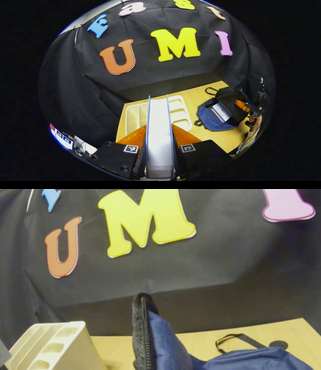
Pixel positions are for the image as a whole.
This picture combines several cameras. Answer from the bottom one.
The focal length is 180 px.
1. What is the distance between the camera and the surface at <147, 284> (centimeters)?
63.8 cm
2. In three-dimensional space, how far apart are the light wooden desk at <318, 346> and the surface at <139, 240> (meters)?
0.688 m
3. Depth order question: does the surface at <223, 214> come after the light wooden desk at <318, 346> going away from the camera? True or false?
true
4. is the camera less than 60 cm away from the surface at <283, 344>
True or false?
true
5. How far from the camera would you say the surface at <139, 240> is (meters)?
0.633 m
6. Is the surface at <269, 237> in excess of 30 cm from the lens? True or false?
true
